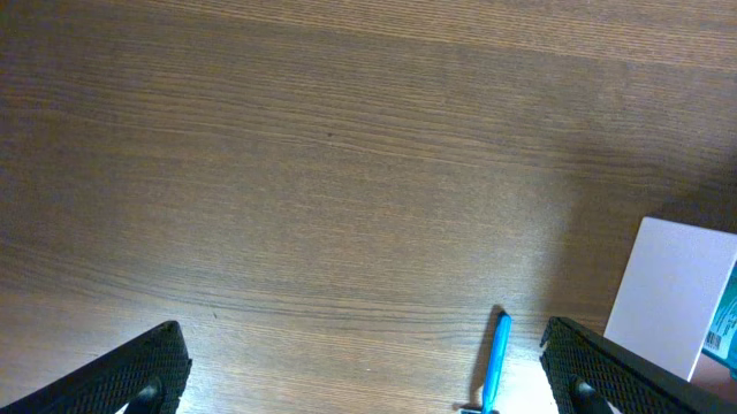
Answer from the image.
the mouthwash bottle observed depth = 25.7 centimeters
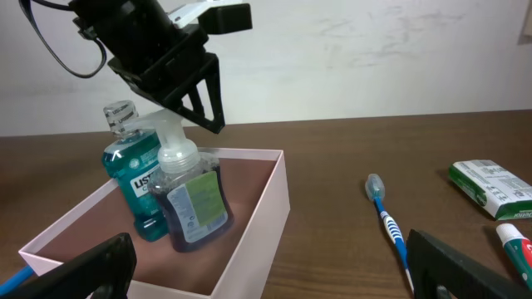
the bottle at pixel x=130, y=162 observed depth = 29.5 centimeters
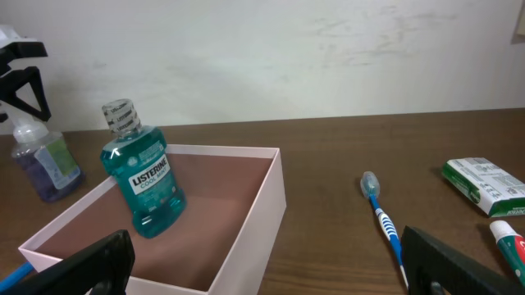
the box at pixel x=490, y=188 observed depth = 30.5 centimeters
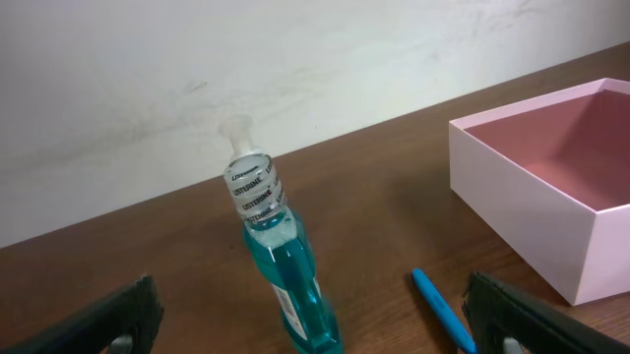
the box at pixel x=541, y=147 observed depth = 39.3 centimeters
